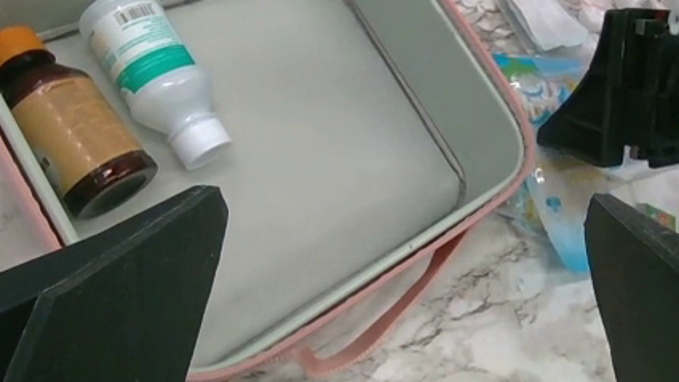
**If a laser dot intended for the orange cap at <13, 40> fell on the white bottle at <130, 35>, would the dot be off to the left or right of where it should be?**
right

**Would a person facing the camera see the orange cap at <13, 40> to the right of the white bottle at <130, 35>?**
yes

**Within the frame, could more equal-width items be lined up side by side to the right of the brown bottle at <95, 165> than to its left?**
yes

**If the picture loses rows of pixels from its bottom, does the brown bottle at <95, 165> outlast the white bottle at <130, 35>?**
no

